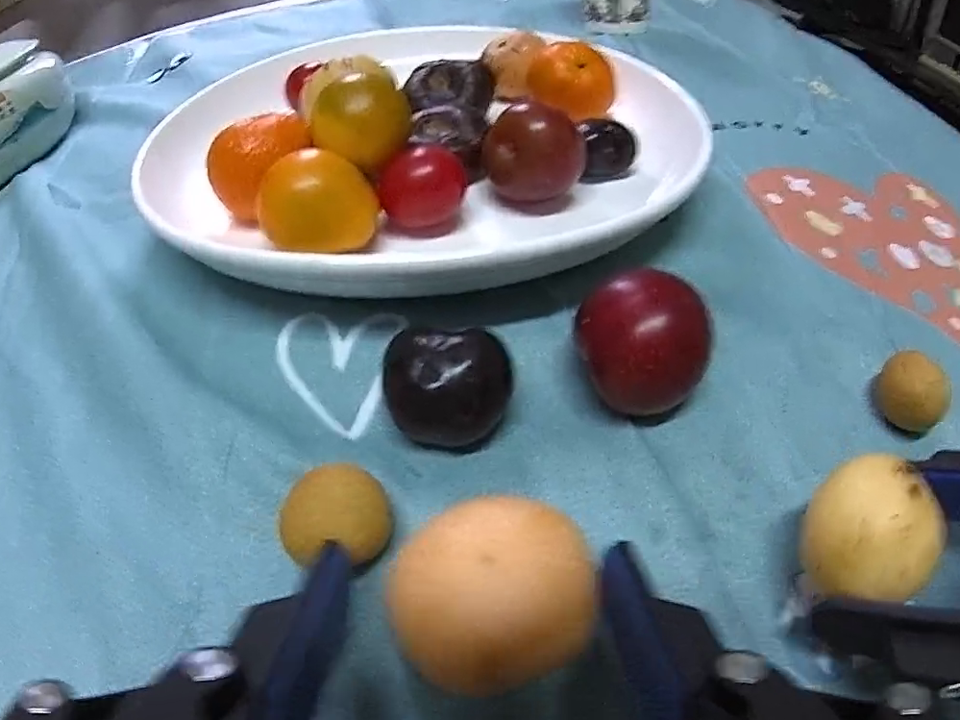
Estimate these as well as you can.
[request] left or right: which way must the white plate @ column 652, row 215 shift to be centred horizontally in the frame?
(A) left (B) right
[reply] (A) left
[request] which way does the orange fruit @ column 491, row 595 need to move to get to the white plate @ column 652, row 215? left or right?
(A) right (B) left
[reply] (A) right
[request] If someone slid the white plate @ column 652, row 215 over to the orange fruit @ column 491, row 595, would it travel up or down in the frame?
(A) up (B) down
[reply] (B) down
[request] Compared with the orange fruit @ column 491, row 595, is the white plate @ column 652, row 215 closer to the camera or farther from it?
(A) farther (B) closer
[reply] (A) farther
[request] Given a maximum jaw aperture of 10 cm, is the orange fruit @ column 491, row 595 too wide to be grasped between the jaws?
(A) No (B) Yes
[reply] (A) No
